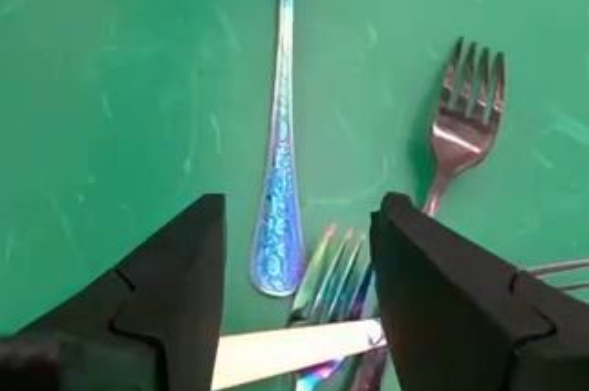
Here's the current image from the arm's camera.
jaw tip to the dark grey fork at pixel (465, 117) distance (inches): 5.9
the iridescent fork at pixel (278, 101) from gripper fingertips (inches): 5.6
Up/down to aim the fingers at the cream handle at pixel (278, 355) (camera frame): down
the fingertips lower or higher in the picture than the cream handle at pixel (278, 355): higher
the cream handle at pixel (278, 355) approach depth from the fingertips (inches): 2.7
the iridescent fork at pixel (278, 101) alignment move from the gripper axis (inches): 0.2 to the right, 1.0 down
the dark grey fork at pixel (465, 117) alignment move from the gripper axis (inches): 3.1 to the right, 1.0 down
